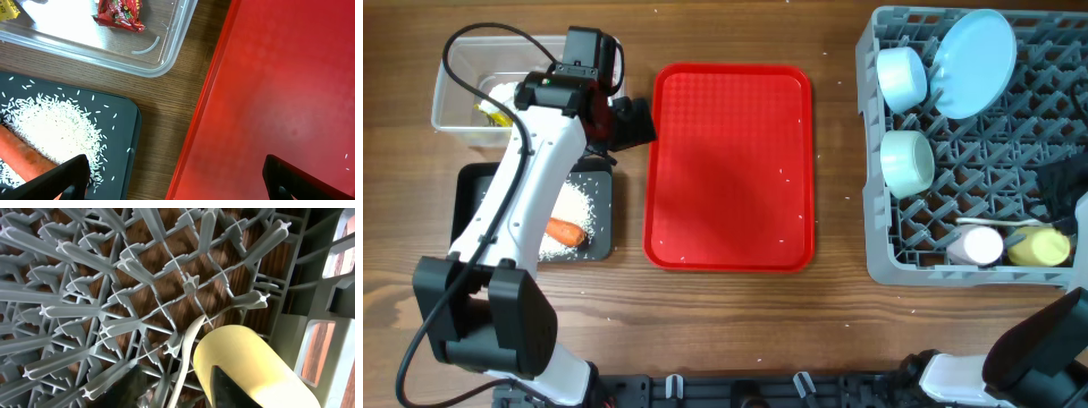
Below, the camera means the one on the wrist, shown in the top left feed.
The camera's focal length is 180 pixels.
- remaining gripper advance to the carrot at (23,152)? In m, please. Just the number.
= 0.089
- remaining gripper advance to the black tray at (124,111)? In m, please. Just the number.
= 0.128
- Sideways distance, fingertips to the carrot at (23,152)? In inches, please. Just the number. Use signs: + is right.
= -7.1
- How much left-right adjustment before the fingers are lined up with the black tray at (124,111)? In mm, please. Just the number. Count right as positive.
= -66
